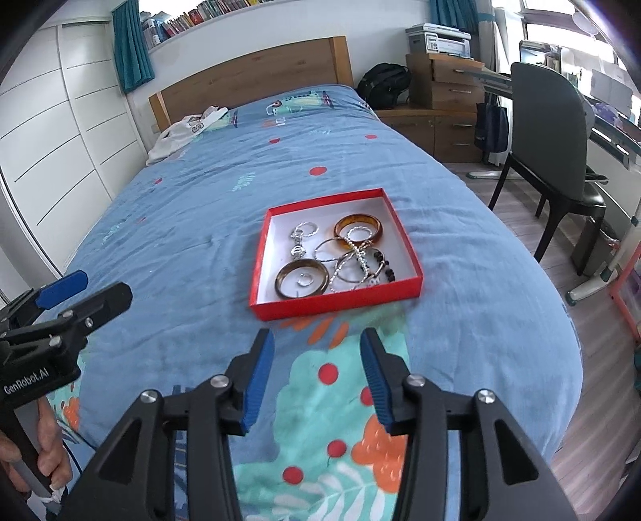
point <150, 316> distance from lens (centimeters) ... 34.1
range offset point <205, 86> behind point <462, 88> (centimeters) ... 20.9
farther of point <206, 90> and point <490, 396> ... point <206, 90>
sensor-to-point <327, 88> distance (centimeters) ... 121.9
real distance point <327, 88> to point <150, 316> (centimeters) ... 152.4
